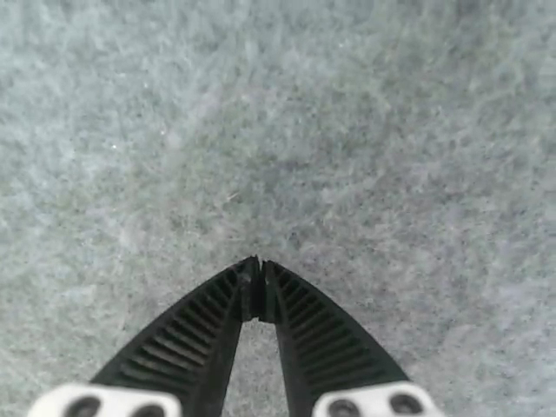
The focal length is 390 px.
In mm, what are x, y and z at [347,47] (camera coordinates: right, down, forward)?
(18, -47, 113)

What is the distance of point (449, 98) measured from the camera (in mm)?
118

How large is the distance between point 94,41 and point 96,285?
2.93 inches

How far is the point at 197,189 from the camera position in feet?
0.398

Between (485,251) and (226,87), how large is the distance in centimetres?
9.9

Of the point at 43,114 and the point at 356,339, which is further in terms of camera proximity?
the point at 43,114

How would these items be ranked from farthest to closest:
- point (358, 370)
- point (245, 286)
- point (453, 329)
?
point (453, 329)
point (245, 286)
point (358, 370)

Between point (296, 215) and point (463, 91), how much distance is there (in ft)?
0.204

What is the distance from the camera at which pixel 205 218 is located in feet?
0.406

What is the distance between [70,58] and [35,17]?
14mm

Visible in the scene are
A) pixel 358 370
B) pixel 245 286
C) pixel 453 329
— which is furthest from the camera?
pixel 453 329

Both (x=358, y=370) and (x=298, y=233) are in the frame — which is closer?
(x=358, y=370)

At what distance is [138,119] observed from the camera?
0.116 metres

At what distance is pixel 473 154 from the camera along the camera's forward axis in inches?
4.81

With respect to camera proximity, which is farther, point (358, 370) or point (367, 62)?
point (367, 62)

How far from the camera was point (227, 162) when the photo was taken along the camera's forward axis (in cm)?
12.0

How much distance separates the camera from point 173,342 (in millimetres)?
88

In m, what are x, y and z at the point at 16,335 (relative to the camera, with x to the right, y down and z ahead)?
(-0.091, 0.043, 0.132)

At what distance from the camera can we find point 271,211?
124 mm

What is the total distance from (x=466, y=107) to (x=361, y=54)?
0.117ft

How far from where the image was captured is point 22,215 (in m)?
0.122

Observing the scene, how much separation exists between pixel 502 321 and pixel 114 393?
0.415 ft

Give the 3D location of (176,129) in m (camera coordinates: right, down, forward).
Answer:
(-0.033, -0.024, 0.117)
